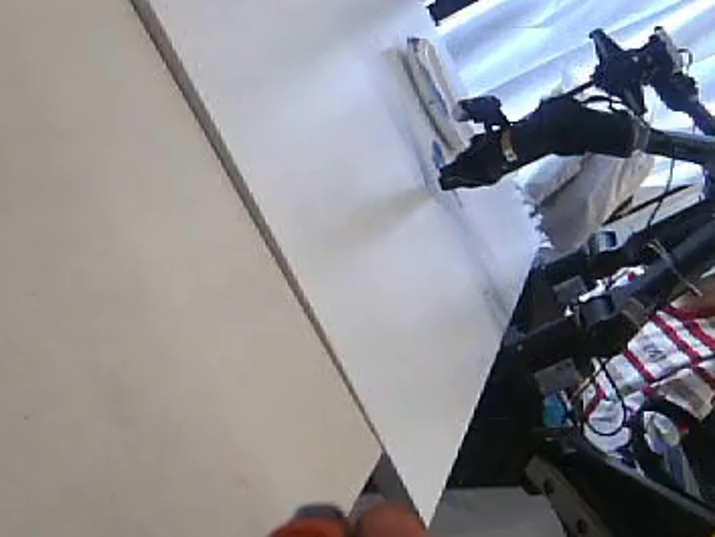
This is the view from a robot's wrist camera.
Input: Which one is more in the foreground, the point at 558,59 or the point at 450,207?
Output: point at 450,207
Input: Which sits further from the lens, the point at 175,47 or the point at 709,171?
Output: point at 709,171
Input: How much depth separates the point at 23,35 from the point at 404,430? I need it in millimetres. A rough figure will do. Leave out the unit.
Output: 281
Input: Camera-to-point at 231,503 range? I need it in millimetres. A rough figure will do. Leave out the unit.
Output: 641
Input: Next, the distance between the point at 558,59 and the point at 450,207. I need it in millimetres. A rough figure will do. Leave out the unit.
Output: 2316
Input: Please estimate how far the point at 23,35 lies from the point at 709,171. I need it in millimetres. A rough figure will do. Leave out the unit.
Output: 998
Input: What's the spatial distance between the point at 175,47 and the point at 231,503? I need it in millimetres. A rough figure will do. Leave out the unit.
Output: 437
